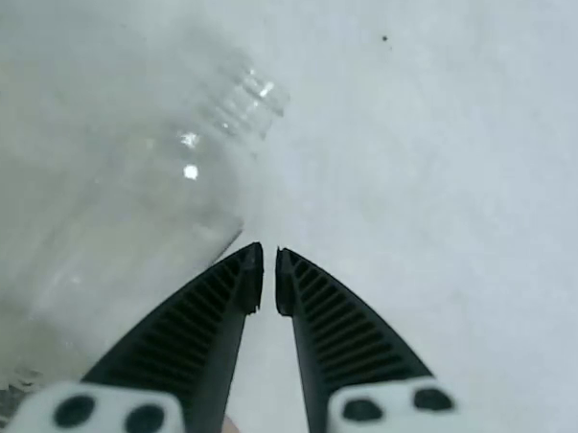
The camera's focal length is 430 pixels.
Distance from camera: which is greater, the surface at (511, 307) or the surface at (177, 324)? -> surface at (511, 307)
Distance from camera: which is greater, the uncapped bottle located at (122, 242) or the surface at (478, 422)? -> uncapped bottle located at (122, 242)
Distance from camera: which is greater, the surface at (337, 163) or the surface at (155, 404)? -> surface at (337, 163)
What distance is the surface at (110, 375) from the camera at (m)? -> 0.084
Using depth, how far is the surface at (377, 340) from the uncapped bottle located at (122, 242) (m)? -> 0.087
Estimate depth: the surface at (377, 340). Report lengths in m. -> 0.096
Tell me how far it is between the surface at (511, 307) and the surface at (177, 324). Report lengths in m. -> 0.121
